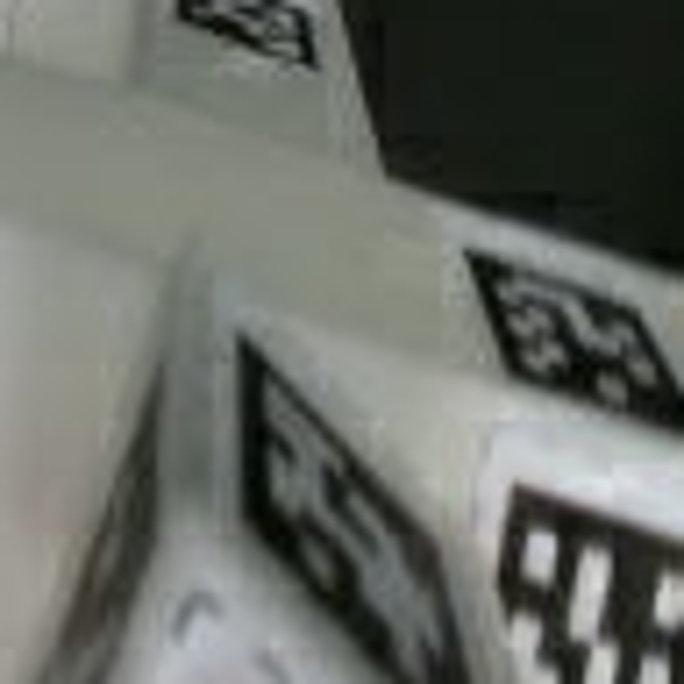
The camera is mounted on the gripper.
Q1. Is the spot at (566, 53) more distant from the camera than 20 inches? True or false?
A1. False

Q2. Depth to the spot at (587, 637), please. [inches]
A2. About 4.2 inches

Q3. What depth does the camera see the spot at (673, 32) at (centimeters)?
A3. About 20.1 centimeters

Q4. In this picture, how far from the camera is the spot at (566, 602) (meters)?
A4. About 0.105 meters

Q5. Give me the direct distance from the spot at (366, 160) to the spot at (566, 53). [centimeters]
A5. About 8.6 centimeters

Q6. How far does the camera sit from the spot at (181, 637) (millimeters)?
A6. About 62 millimeters

